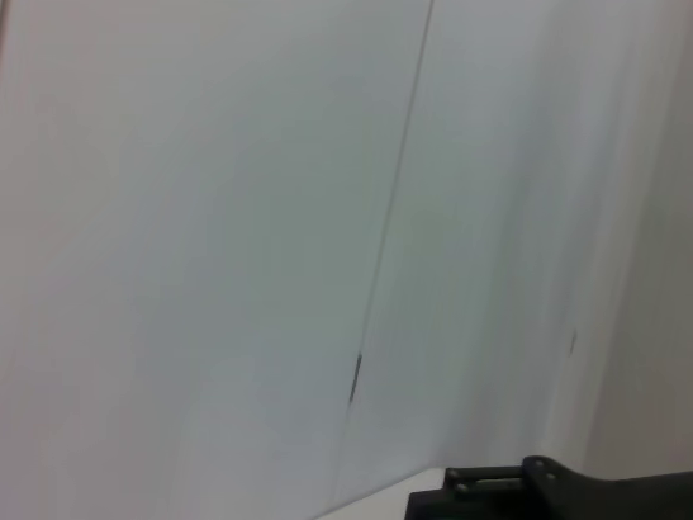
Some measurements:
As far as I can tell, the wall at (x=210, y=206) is 46.8cm from the camera.
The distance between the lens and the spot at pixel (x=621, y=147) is 133.0cm.
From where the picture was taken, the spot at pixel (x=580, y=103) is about 107.2cm away.
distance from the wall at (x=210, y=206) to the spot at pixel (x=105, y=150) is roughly 8.8cm
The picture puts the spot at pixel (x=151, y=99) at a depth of 40.9cm.
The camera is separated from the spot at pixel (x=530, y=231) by 100.8cm.
